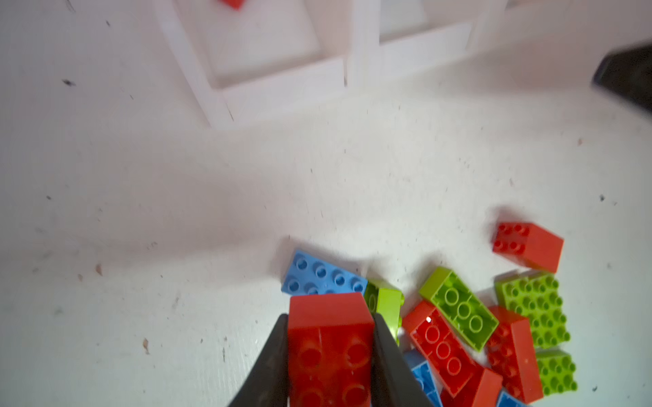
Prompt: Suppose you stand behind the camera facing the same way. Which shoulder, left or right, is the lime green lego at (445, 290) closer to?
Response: right

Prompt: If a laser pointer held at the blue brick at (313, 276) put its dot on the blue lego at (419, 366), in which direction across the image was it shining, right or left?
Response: right

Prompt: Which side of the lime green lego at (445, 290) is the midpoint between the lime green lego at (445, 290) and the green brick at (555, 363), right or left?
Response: right

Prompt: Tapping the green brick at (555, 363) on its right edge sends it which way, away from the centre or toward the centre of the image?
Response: toward the centre

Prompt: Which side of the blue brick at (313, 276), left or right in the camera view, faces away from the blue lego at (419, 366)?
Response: left

